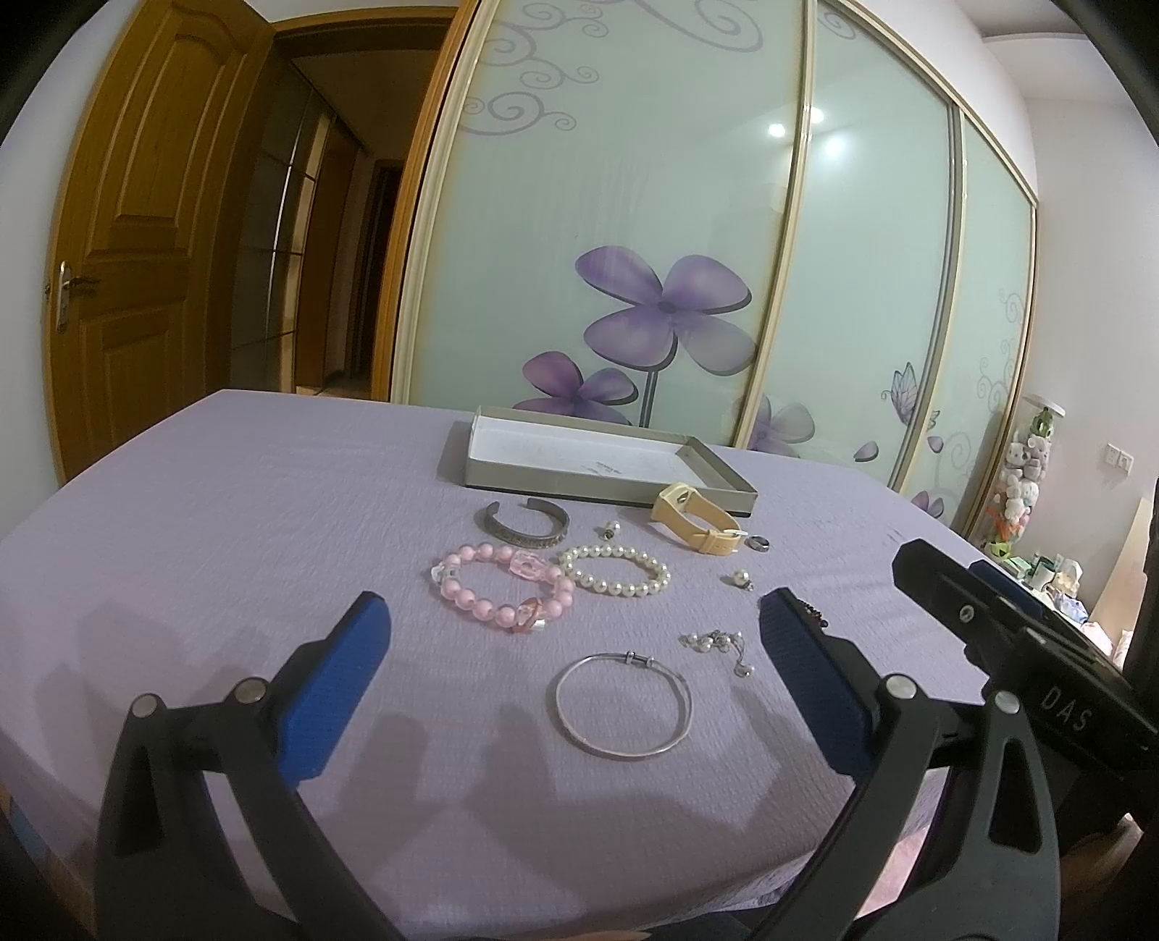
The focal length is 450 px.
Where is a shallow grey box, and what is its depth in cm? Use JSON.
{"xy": [507, 478], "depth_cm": 38.7}
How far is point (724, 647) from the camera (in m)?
0.248
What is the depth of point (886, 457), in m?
1.308
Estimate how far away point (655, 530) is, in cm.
38.2
